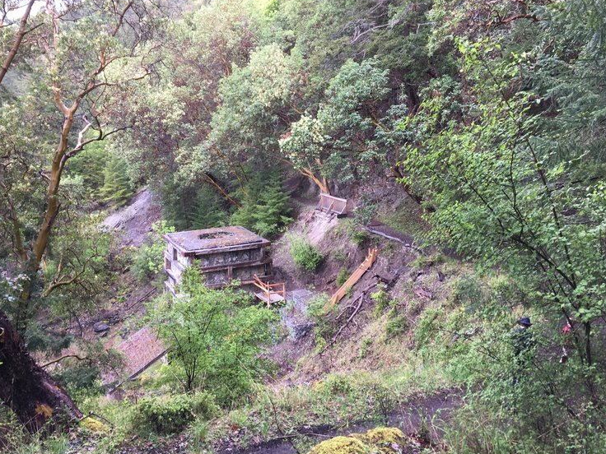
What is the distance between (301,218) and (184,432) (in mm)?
16656

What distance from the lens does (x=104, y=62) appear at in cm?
941

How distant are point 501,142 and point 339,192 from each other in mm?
17263

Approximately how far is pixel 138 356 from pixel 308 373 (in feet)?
25.6

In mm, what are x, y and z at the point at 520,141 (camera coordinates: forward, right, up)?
(3836, 1862, 730)

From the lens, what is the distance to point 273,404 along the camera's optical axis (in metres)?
6.30

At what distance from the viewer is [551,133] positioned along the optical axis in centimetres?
741

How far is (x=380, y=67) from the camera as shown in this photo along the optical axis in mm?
15518

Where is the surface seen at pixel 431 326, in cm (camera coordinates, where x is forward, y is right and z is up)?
(1028, 294, -229)

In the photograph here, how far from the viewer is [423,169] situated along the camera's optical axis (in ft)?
13.6

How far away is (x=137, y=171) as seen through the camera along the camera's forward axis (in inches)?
1009

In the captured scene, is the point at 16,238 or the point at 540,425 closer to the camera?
the point at 540,425

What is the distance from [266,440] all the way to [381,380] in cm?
311

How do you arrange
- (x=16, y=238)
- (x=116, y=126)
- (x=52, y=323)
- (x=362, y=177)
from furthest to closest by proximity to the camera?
(x=116, y=126) → (x=362, y=177) → (x=52, y=323) → (x=16, y=238)

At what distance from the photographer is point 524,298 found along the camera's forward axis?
3879 millimetres

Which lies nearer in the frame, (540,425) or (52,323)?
(540,425)

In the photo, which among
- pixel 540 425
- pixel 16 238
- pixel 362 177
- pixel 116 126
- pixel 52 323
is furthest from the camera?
pixel 116 126

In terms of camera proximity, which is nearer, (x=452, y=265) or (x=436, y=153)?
(x=436, y=153)

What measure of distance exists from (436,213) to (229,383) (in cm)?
573

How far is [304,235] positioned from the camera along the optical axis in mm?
19932

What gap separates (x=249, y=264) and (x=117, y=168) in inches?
808

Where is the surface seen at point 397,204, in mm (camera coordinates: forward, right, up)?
(17829, 3754, 904)

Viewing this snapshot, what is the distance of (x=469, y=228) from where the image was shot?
12.2 feet
